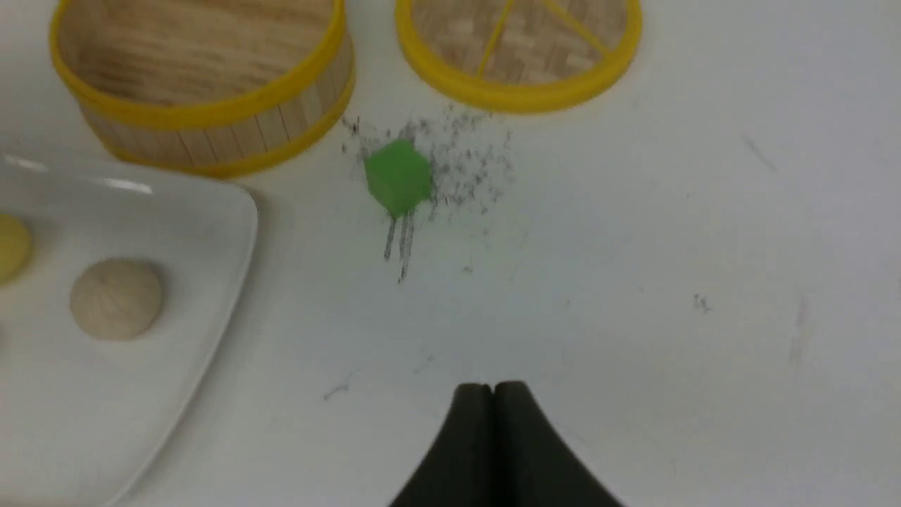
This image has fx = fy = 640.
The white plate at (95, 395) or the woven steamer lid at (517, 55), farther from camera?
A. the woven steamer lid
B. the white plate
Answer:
A. the woven steamer lid
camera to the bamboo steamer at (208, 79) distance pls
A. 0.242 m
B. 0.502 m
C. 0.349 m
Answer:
B. 0.502 m
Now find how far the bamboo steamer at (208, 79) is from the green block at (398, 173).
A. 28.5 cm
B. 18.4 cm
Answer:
B. 18.4 cm
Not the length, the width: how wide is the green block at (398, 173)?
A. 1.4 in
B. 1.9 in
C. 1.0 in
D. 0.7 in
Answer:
B. 1.9 in
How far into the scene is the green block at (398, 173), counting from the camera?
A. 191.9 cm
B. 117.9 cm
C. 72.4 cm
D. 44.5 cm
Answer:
D. 44.5 cm
